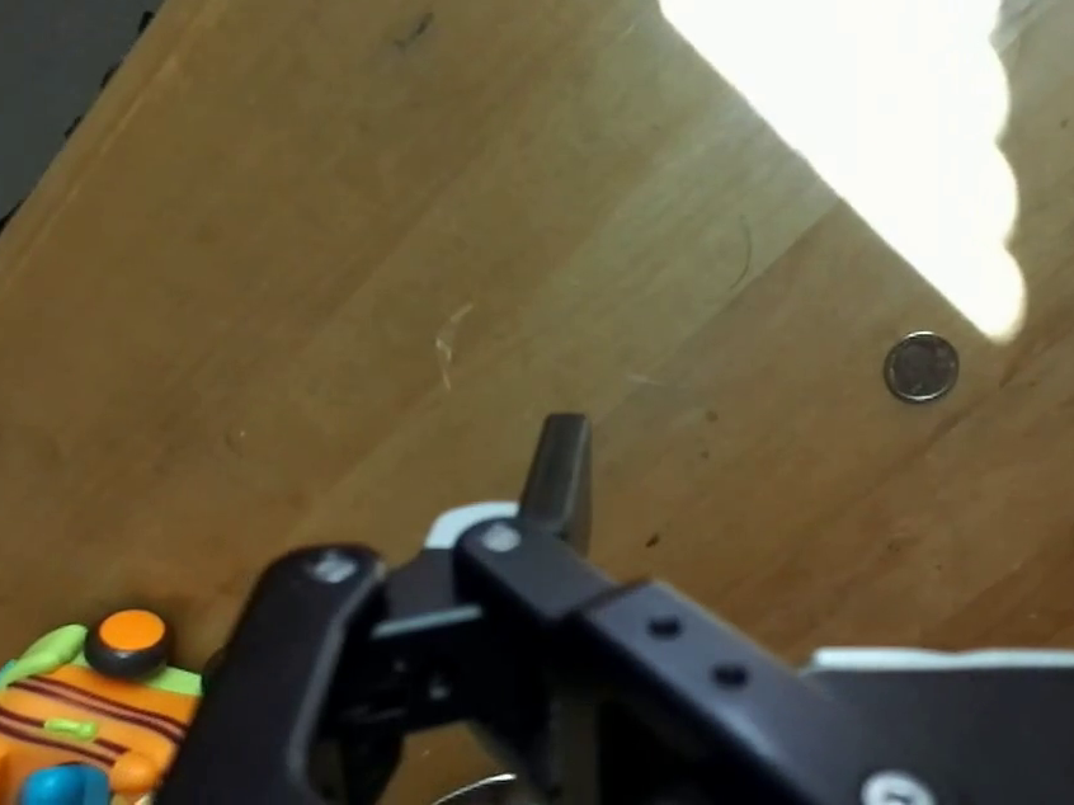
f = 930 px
Prompt: To grasp the coin, what opening width is needed? Answer in a sentence.
Response: That'd be about 2.5cm.

Prompt: How far back from the lens is the coin? Tell me briefly.
Response: Maybe 30.9cm.

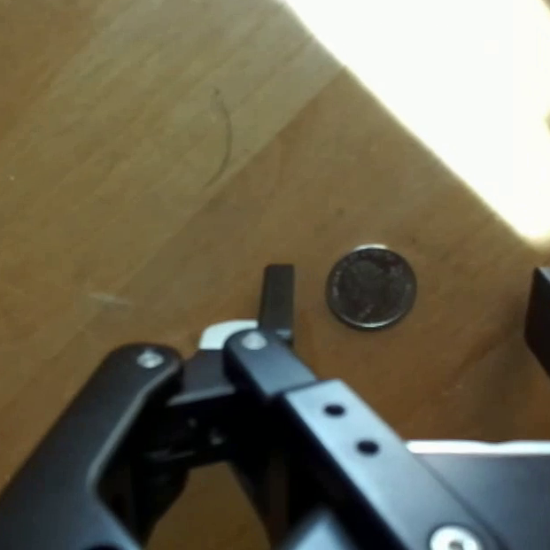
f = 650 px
Prompt: How far back from the lens is the coin? Tell me briefly.
Response: Maybe 17.6cm.

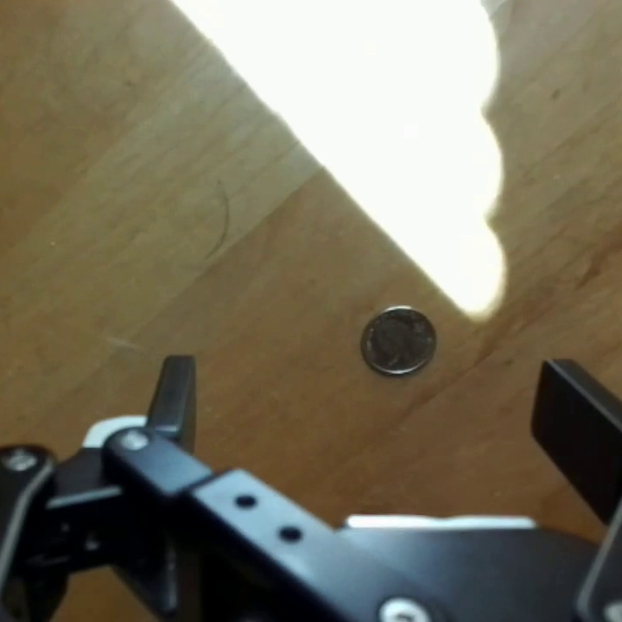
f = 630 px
Prompt: How far back from the lens is the coin? Tell me briefly.
Response: Maybe 21.0cm.

